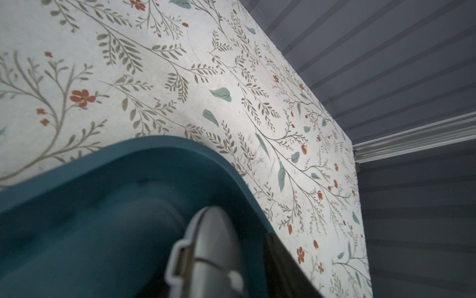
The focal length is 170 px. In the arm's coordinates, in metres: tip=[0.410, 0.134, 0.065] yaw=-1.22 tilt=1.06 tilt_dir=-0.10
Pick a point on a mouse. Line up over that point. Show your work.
Mouse: pixel (205, 253)
Going straight down, the gripper lands at: (190, 237)
Error right in the picture ≈ -0.023 m (measured in the arm's xy plane; from this camera angle, the point appears right of the landing spot)
Error up in the picture ≈ -0.003 m
Picture right, in the arm's axes = (cos(yaw), sin(yaw)) = (cos(-1.22), sin(-1.22)) = (0.344, -0.939)
Picture up, in the arm's axes = (-sin(yaw), cos(yaw)) = (0.939, 0.344)
Move = error right × picture right + error up × picture up = -0.023 × (0.344, -0.939) + (-0.003) × (0.939, 0.344) = (-0.011, 0.021) m
Goal = tip + move = (0.410, 0.134) + (-0.011, 0.021) = (0.399, 0.155) m
Distance to move = √((-0.011)² + 0.021²) = 0.024 m
Lined up before moving (within 0.02 m)? 0.024 ≥ 0.02, so no
